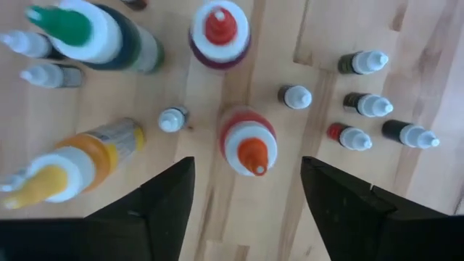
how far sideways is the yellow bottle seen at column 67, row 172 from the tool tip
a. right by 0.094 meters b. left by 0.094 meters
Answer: b
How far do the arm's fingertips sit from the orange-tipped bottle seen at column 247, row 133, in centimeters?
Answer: 1.8 centimeters.
